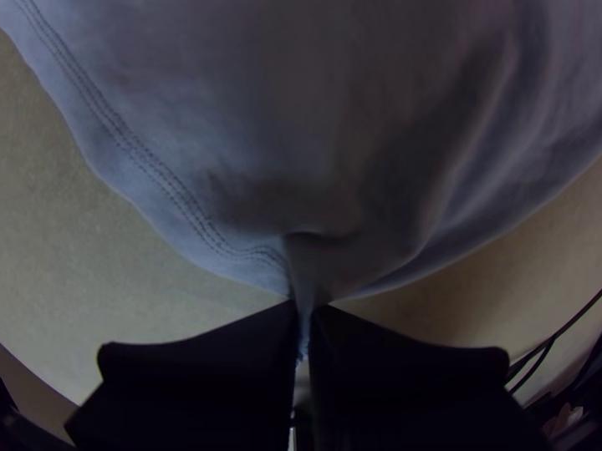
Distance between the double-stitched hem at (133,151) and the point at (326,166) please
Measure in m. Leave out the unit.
0.064
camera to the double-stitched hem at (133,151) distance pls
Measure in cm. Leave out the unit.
8.1
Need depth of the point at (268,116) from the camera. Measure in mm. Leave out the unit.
82
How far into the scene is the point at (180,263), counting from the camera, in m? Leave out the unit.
0.107
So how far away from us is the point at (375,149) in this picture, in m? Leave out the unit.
0.092
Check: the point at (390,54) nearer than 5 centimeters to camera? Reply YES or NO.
NO.
